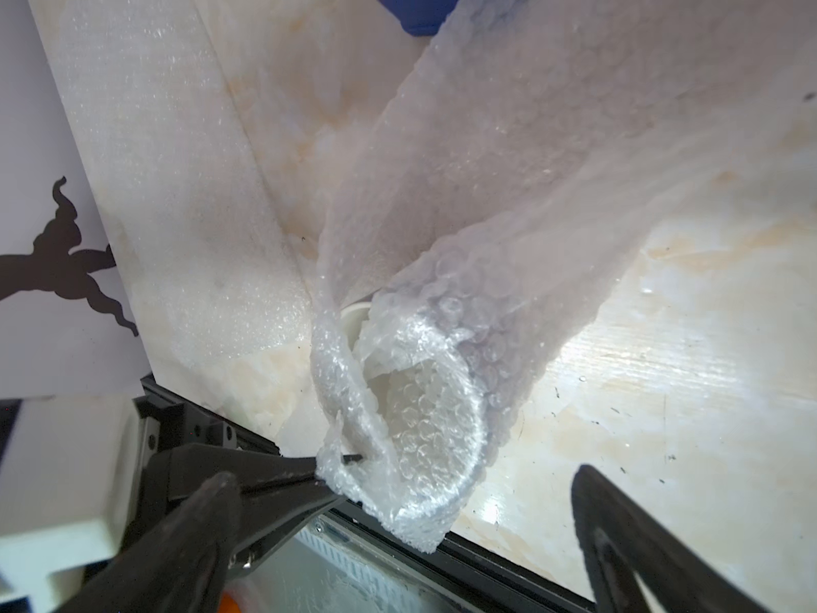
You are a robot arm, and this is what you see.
the working bubble wrap at (483, 212) separation from fingertips: 0.147 metres
